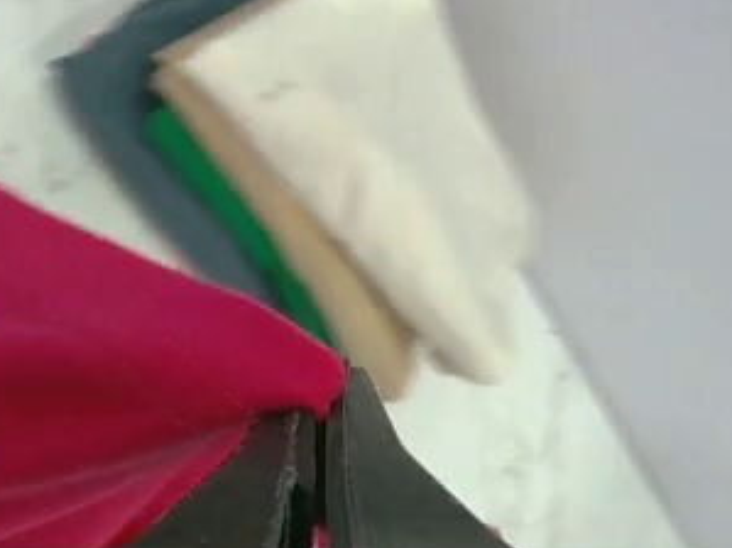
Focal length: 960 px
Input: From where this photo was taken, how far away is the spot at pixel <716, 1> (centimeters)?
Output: roughly 63.8 cm
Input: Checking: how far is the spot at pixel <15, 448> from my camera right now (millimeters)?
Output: roughly 160 mm
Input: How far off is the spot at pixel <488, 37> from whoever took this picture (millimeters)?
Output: roughly 738 mm
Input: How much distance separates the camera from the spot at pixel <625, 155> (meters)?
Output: roughly 0.731 m
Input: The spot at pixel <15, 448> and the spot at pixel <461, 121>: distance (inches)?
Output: roughly 20.6 in
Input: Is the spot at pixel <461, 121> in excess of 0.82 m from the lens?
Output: no
